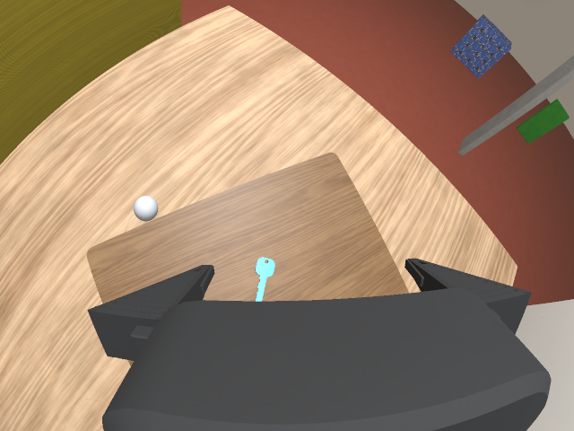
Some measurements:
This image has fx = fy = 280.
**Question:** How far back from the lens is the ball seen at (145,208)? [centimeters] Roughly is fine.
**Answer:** about 25 centimetres

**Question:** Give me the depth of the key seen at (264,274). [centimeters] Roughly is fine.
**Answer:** about 28 centimetres

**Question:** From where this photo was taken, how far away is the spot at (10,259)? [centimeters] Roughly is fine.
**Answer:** about 21 centimetres

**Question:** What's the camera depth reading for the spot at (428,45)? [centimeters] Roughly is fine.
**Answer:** about 184 centimetres

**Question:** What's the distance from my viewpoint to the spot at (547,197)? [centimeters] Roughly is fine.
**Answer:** about 176 centimetres

